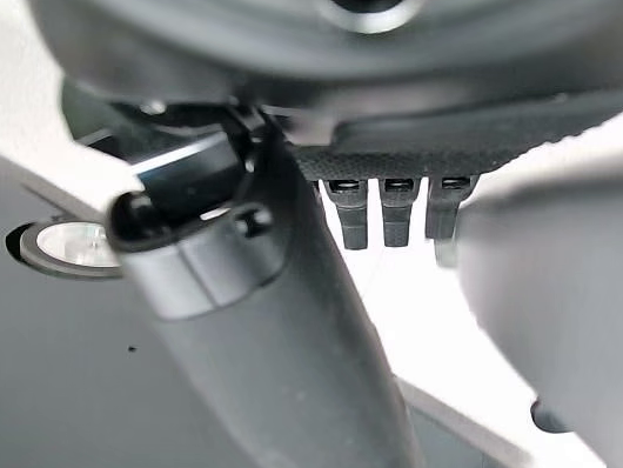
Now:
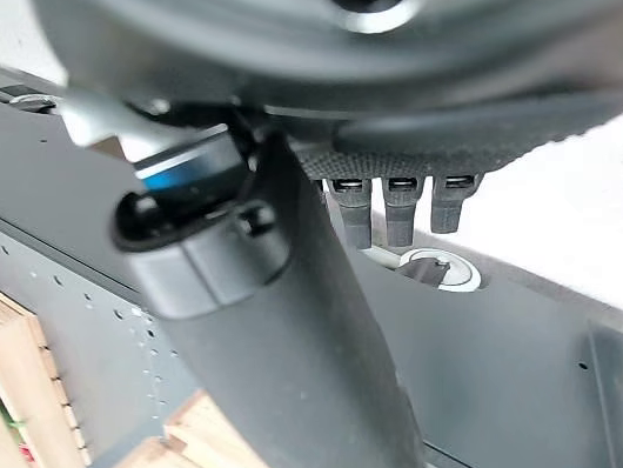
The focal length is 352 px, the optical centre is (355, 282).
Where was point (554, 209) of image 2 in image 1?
[451, 344]
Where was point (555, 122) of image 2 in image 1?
on the gripper
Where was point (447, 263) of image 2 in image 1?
hidden
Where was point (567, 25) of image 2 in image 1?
on the gripper
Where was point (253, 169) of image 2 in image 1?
on the gripper
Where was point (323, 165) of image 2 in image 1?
on the gripper
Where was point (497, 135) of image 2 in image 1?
on the gripper
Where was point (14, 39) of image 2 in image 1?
out of view
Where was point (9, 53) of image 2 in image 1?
out of view
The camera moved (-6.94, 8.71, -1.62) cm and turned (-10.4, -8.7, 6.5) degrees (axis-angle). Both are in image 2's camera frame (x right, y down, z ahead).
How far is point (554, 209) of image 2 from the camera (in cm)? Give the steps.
In image 1: (451, 344)
Lens distortion: small
With the camera's turn undone = (451, 344) rotated by (10.4, 8.7, -6.5) degrees = (513, 266)
Disparity in y = 266 - 209 = 57 px
Pixels from centre = 266 - 282 = -16 px
Depth = (focal length × move down - pixels from centre × move ahead) / disparity = (352 × 8.71 - (-16) × (-1.62)) / 57 = (3065.92 - 25.92) / 57 = 3040 / 57 = 53.3 cm
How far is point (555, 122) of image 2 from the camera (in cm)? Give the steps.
In image 1: it moves with the camera, so can't triangulate
Depth by eye ≈ 6.1 cm
